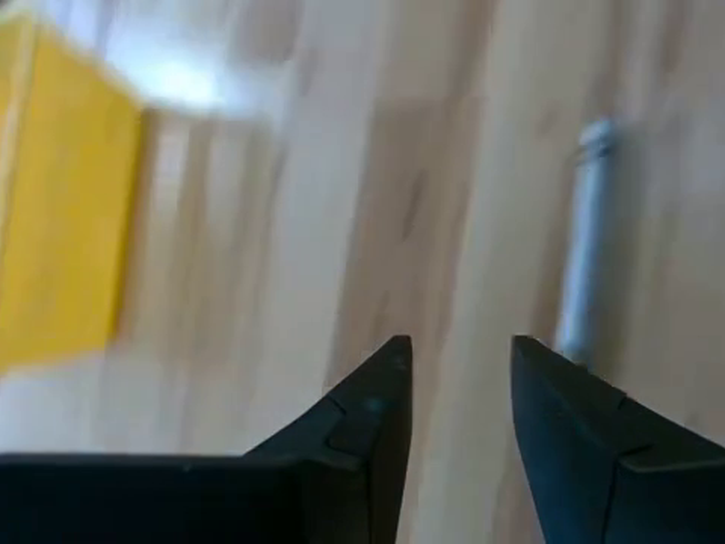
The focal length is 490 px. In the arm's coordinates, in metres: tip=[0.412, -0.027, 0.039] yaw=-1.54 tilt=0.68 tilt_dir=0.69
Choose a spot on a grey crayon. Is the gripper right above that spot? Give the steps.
Grey crayon: at (585, 227)
Spot straight below the gripper: (521, 361)
Gap right in the image: about 0.022 m
Gap up in the image: about 0.038 m
Image right, in the arm's axes = (cos(yaw), sin(yaw)) = (cos(-1.54), sin(-1.54)) = (0.031, -1.000)
Image up, in the arm's axes = (-sin(yaw), cos(yaw)) = (1.000, 0.031)
Move = gap right * image right + gap up * image up = 0.022 * (0.031, -1.000) + 0.038 * (1.000, 0.031) = (0.039, -0.021) m
Goal = tip + move = (0.412, -0.027) + (0.039, -0.021) = (0.451, -0.048) m
Distance to move = sqrt(0.039^2 + (-0.021)^2) = 0.044 m
Lined up (within 0.02 m)? 0.044 >= 0.02, so no
